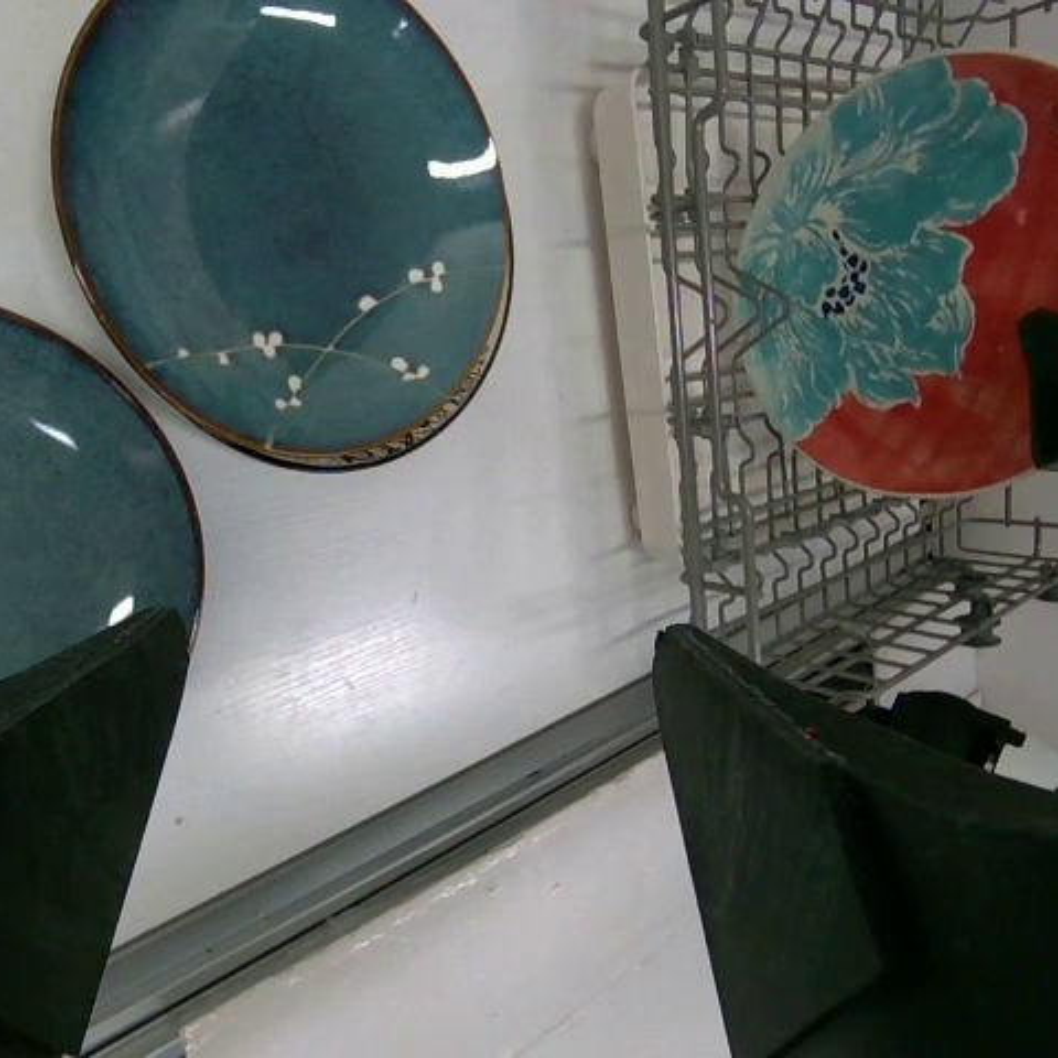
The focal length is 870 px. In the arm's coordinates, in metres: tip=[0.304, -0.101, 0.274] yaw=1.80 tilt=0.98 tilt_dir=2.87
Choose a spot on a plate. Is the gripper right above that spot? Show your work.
Plate: pixel (281, 181)
Spot straight below the gripper: (77, 542)
Offset right in the picture ≈ 0.085 m
Offset up in the picture ≈ 0.158 m
Picture right, in the arm's axes = (cos(yaw), sin(yaw)) = (cos(1.80), sin(1.80)) = (-0.227, 0.974)
Picture up, in the arm's axes = (-sin(yaw), cos(yaw)) = (-0.974, -0.227)
Move = offset right × picture right + offset up × picture up = 0.085 × (-0.227, 0.974) + 0.158 × (-0.974, -0.227) = (-0.173, 0.047) m
Target = tip + move = (0.304, -0.101) + (-0.173, 0.047) = (0.131, -0.054) m
Length of the move = √((-0.173)² + 0.047²) = 0.179 m
Lined up (within 0.02 m)? 0.179 ≥ 0.02, so no
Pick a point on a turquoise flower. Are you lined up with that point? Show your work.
Turquoise flower: pixel (913, 155)
Spot straight below the gripper: (77, 542)
Offset right in the picture ≈ 0.370 m
Offset up in the picture ≈ 0.194 m
Picture right, in the arm's axes = (cos(yaw), sin(yaw)) = (cos(1.80), sin(1.80)) = (-0.227, 0.974)
Picture up, in the arm's axes = (-sin(yaw), cos(yaw)) = (-0.974, -0.227)
Move = offset right × picture right + offset up × picture up = 0.370 × (-0.227, 0.974) + 0.194 × (-0.974, -0.227) = (-0.273, 0.316) m
Target = tip + move = (0.304, -0.101) + (-0.273, 0.316) = (0.031, 0.215) m
Length of the move = √((-0.273)² + 0.316²) = 0.418 m
Lined up (within 0.02 m)? 0.418 ≥ 0.02, so no
